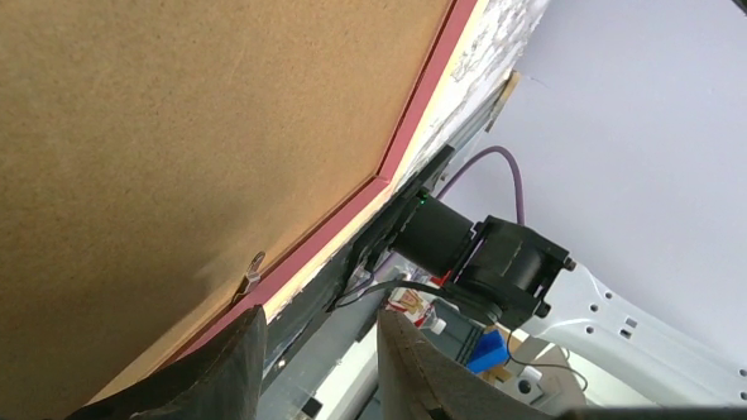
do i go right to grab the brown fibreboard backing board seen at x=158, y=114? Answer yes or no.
No.
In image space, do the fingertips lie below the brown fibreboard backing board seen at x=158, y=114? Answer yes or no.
Yes.
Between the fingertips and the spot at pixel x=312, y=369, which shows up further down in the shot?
The spot at pixel x=312, y=369.
